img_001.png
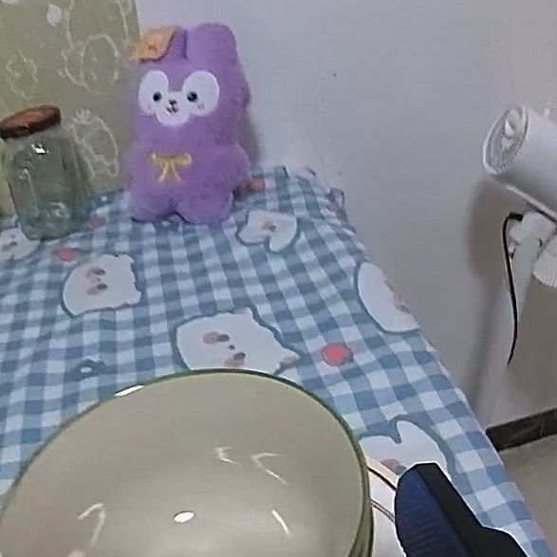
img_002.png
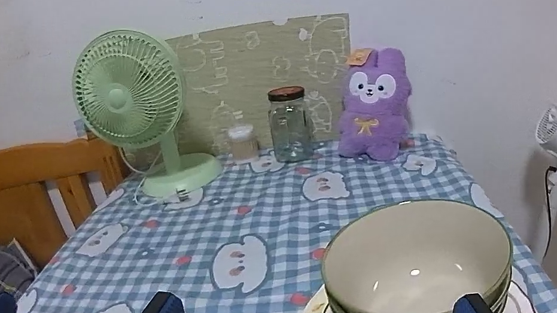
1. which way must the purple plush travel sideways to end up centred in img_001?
right
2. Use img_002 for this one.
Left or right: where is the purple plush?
right
